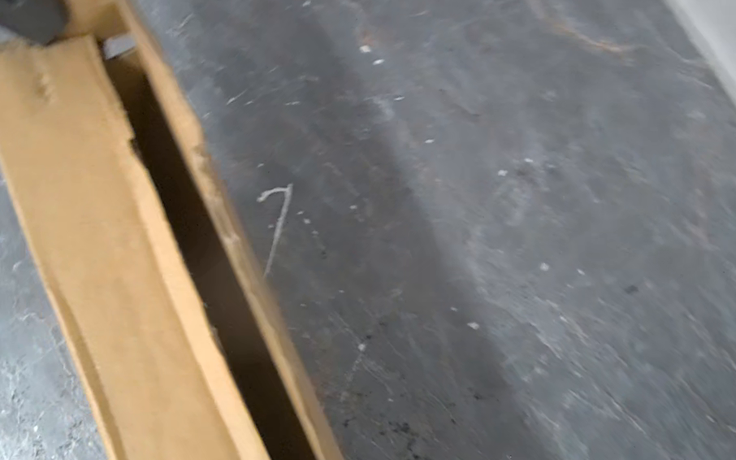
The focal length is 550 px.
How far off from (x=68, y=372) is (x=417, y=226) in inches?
9.55

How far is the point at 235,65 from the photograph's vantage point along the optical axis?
0.416 meters

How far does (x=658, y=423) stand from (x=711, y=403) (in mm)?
43

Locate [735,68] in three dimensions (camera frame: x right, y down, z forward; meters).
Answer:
(0.303, -0.121, 0.504)

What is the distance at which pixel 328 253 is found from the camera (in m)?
0.371

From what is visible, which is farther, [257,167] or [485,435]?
[257,167]

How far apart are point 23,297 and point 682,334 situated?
0.441m

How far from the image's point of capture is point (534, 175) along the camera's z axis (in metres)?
0.426

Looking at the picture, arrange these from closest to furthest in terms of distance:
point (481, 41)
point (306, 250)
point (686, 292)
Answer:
1. point (306, 250)
2. point (686, 292)
3. point (481, 41)

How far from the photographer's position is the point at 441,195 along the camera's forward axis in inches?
15.94

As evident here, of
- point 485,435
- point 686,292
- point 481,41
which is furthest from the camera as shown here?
point 481,41

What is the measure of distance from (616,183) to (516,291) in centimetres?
12.2

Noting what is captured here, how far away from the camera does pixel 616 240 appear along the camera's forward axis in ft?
1.368

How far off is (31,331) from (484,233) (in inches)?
11.96

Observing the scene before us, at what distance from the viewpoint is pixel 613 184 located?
0.436m

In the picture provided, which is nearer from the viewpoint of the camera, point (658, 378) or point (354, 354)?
point (354, 354)

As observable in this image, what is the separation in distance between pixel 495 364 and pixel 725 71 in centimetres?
32.5

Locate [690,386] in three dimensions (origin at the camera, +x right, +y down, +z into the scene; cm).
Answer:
(21.8, 10.2, 38.2)

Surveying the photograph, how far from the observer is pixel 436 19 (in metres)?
0.468

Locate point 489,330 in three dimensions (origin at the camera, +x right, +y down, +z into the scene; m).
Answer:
(0.080, 0.065, 0.370)

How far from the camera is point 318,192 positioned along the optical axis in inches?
15.26

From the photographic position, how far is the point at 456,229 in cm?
39.6

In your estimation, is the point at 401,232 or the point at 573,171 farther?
the point at 573,171
